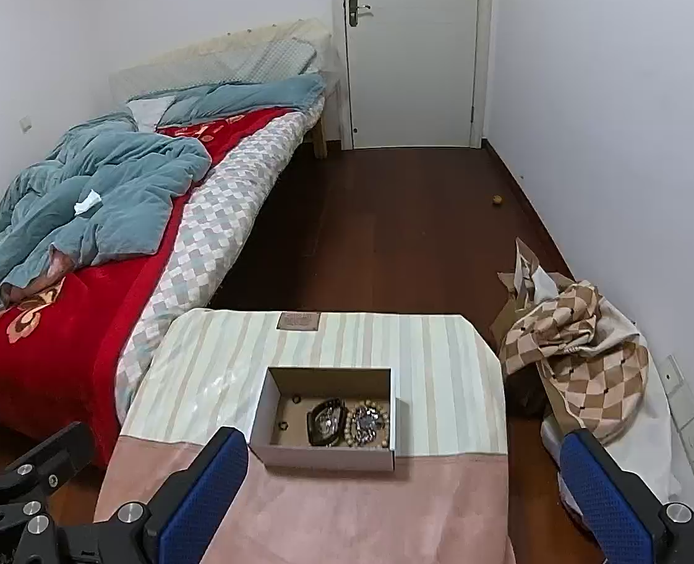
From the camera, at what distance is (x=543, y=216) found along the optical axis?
1.508 m

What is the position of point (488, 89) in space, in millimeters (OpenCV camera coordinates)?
(851, -1267, 2108)

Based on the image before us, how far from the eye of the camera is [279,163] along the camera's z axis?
4.488 ft

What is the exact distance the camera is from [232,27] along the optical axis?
1.898 meters

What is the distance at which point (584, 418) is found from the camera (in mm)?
658

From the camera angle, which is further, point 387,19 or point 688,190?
point 387,19

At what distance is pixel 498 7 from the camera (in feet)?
5.493

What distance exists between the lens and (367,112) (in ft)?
7.613

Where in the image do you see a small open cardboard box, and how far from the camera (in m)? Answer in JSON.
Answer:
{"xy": [282, 397], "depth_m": 0.553}

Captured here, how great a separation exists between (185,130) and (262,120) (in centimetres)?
51.4

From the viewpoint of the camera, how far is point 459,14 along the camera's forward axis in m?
1.801

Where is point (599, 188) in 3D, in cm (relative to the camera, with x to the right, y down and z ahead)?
(78.8, -32.3, 99.8)

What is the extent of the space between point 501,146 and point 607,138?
119.9 centimetres

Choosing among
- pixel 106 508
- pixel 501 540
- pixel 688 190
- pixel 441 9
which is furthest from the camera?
pixel 441 9

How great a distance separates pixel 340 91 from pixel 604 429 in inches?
90.19

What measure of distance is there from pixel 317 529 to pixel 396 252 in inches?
50.02

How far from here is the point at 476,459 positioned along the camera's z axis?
442 millimetres

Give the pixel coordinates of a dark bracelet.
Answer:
(327,423)

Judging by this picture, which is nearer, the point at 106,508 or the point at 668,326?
the point at 106,508
